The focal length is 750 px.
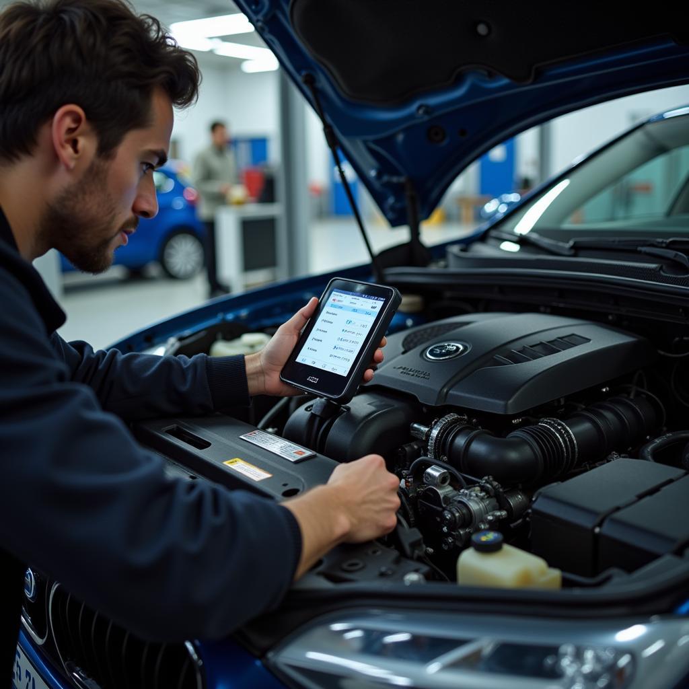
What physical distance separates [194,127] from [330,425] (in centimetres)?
1690

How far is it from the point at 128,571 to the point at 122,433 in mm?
173

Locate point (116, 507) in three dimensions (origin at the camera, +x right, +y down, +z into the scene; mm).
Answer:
(-258, 185, 853)

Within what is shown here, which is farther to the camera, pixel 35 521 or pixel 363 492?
pixel 363 492

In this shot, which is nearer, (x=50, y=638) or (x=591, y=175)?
(x=50, y=638)

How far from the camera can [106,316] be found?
6773 mm

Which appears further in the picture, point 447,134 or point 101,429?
point 447,134

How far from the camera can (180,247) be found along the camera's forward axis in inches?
341

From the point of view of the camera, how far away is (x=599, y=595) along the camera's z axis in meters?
0.87

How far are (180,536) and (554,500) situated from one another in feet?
1.89

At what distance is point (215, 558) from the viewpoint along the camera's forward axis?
87 cm

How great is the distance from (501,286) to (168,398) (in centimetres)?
90

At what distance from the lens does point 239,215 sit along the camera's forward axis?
7.18m

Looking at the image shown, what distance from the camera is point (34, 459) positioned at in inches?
33.4

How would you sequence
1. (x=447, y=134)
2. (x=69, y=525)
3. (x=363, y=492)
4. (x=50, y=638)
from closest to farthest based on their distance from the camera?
(x=69, y=525)
(x=363, y=492)
(x=50, y=638)
(x=447, y=134)

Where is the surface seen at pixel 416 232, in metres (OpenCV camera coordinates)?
(0.23, -0.36, 2.39)

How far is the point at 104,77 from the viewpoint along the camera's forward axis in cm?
109

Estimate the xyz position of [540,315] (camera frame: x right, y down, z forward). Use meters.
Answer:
(0.46, -0.07, 1.75)

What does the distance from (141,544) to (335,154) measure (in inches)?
56.6

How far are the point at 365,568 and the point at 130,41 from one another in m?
0.85

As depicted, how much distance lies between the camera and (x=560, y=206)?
2.32 metres

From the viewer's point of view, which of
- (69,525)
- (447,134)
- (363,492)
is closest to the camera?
(69,525)

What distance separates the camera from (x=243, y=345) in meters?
2.04
